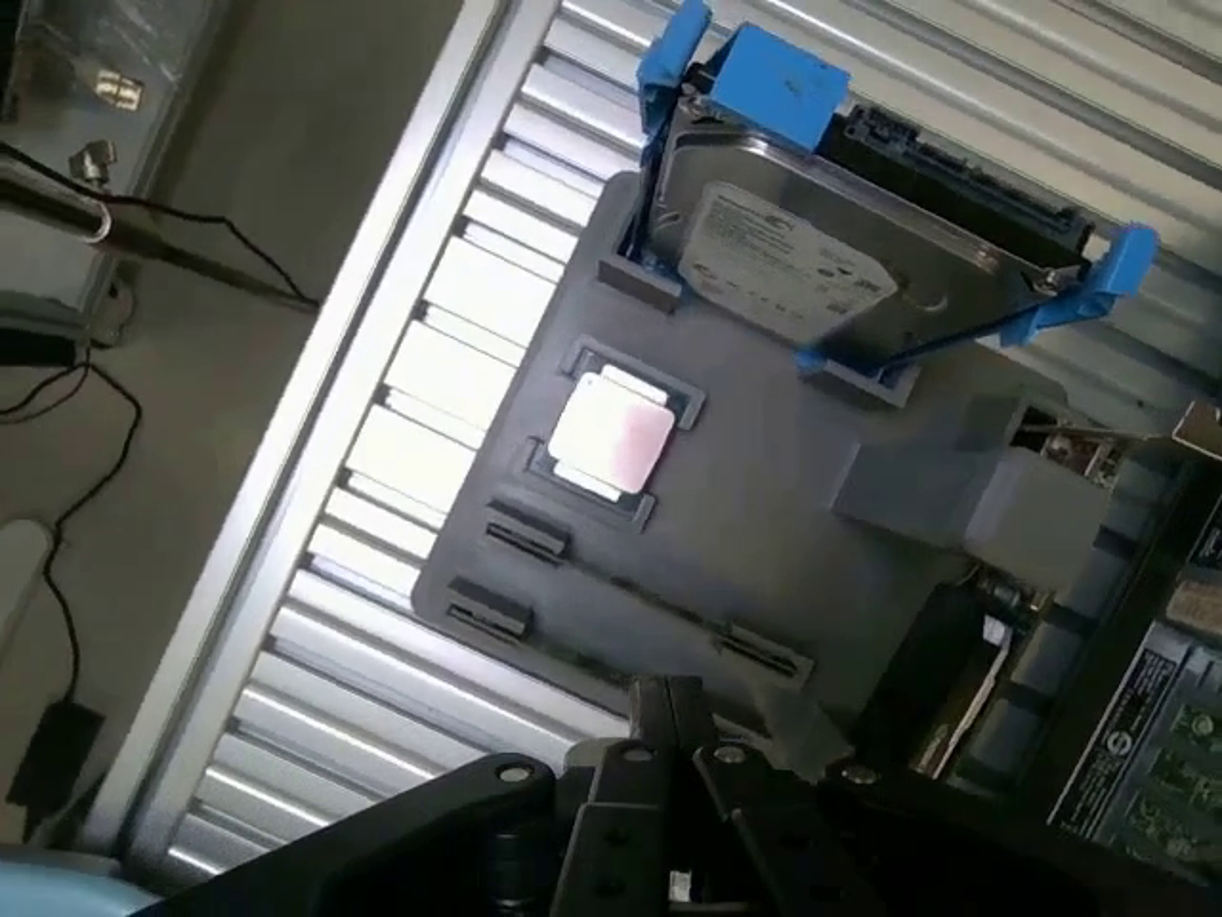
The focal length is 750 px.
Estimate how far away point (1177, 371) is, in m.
0.328
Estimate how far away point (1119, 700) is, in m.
0.310
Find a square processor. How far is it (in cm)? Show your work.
Pixel: (617, 421)
Endpoints: (563, 410), (660, 456)
Apparent size = √((660 − 563)² + (456 − 410)²) = 107 px
Real size ≈ 4.3 cm
Depth = focal length × real size / apparent size = 750 × 4.3 / 107 = 30.1 cm
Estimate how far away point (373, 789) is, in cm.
33.4
